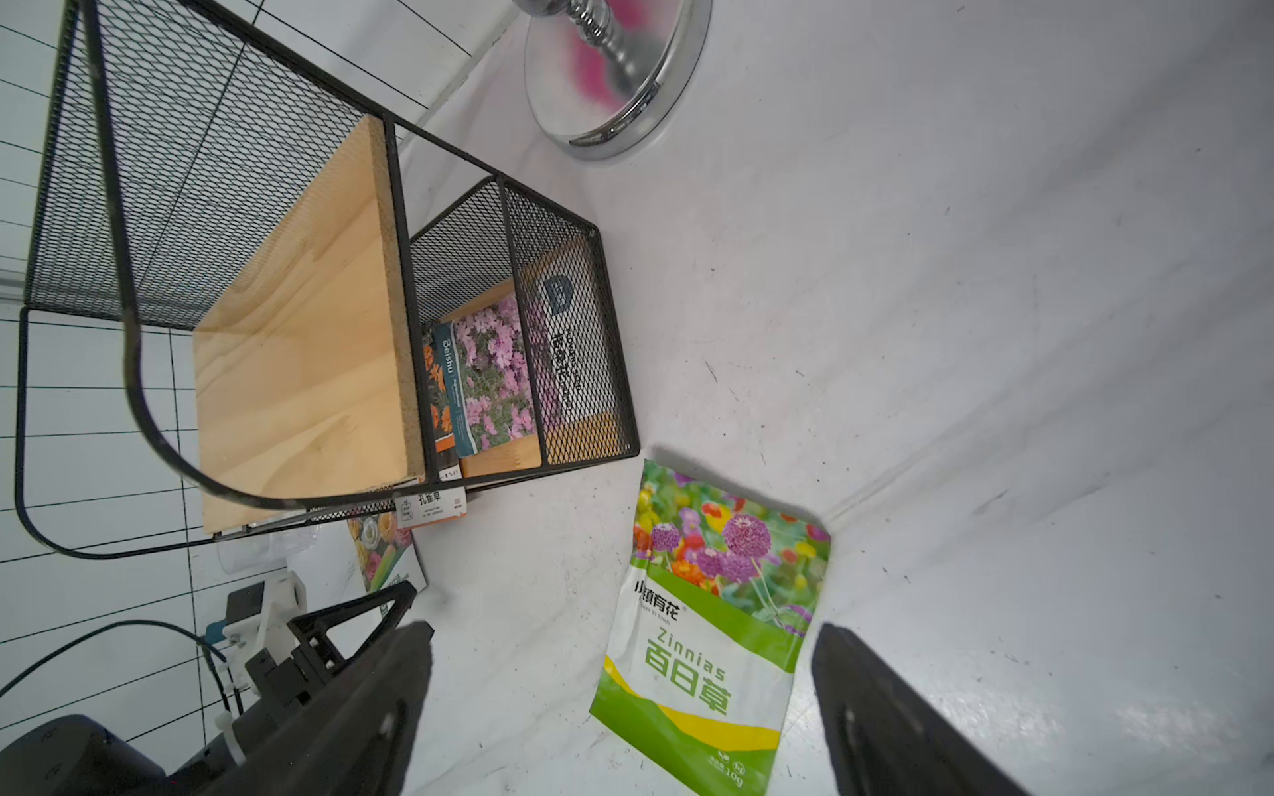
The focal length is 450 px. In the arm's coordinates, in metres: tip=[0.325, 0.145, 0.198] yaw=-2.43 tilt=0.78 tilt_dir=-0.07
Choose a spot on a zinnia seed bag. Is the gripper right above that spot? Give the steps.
Zinnia seed bag: at (723, 582)
Spot straight below the gripper: (816, 514)
Error right in the picture: about -0.052 m
Error up in the picture: about -0.044 m
Picture right, in the arm's axes = (cos(yaw), sin(yaw)) = (cos(-2.43), sin(-2.43)) = (-0.757, -0.653)
Picture up, in the arm's axes = (-sin(yaw), cos(yaw)) = (0.653, -0.757)
Move = error right * picture right + error up * picture up = -0.052 * (-0.757, -0.653) + (-0.044) * (0.653, -0.757) = (0.011, 0.067) m
Goal = tip + move = (0.325, 0.145) + (0.011, 0.067) = (0.336, 0.212) m
Length of the move = sqrt(0.011^2 + 0.067^2) = 0.068 m
Lined up (within 0.02 m)? 0.068 >= 0.02, so no
